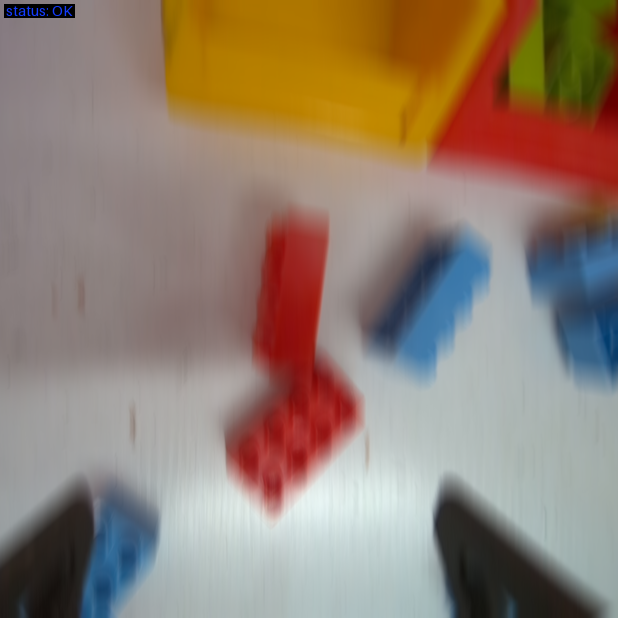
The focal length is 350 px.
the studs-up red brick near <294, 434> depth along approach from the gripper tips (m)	0.06
